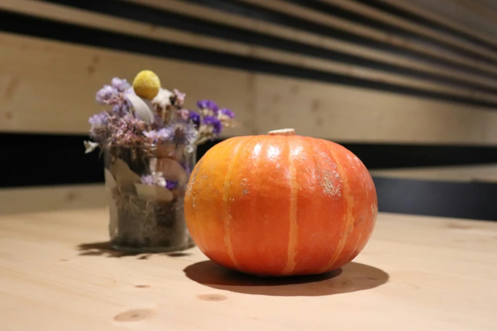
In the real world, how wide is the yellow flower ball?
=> ~2.7 centimetres
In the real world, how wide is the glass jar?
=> ~7.5 centimetres
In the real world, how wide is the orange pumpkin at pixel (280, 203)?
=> ~16.2 centimetres
